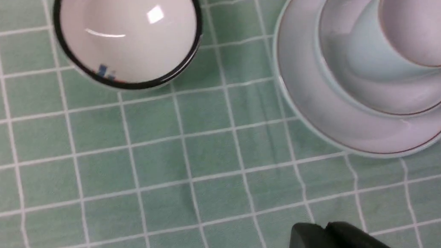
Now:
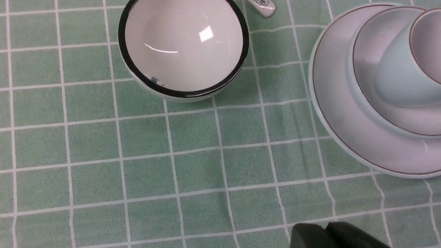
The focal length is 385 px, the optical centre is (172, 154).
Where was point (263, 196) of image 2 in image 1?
[229, 184]
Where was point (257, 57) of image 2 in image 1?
[217, 33]
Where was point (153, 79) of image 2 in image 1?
[101, 69]
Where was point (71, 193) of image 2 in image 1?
[21, 195]
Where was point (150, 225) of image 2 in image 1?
[110, 224]
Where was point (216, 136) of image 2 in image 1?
[177, 124]
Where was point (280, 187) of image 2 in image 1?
[247, 174]
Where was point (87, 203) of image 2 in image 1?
[40, 205]
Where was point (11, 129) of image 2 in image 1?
out of view
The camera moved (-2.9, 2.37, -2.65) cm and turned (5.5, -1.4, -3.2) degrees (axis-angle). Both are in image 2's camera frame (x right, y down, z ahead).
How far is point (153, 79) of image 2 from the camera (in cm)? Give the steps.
Same point in image 1: (101, 69)
Lens distortion: small
Corrected for the turn = (101, 69) rotated by (-5.5, 1.4, 3.2) degrees = (116, 104)
Parallax in x = 116 - 153 = -37 px
Pixels from centre = 116 - 172 = -56 px
Depth = (focal length × move right - pixels from centre × move ahead) / parallax = (385 × (-2.9) - (-56) × (-2.65)) / (-37) = (-1116.5 - 148.4) / (-37) = -1264.9 / (-37) = 34.2 cm
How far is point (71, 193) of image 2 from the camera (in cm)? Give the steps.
Same point in image 1: (21, 195)
Lens distortion: small
Corrected for the turn = (21, 195) rotated by (-5.5, 1.4, 3.2) degrees = (27, 224)
Parallax in x = 27 - 71 = -44 px
Pixels from centre = 27 - 172 = -145 px
Depth = (focal length × move right - pixels from centre × move ahead) / parallax = (385 × (-2.9) - (-145) × (-2.65)) / (-44) = (-1116.5 - 384.25) / (-44) = -1500.75 / (-44) = 34.1 cm
